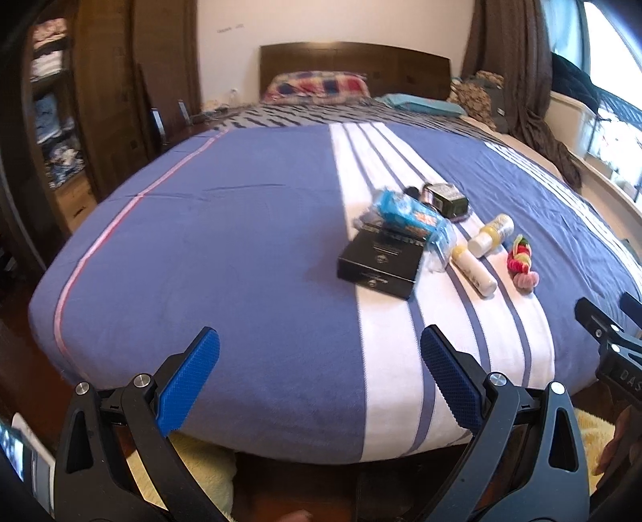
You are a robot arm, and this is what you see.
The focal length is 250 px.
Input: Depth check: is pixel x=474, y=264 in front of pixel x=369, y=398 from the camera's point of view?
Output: Nope.
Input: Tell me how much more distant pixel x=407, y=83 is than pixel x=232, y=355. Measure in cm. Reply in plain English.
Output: 126.6 cm behind.
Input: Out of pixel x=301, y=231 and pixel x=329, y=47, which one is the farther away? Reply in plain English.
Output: Looks like pixel x=329, y=47.
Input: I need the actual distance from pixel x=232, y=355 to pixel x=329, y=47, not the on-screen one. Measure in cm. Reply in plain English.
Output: About 197.9 cm.
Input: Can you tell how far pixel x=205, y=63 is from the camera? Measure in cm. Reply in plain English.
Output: It's 137.7 cm away.
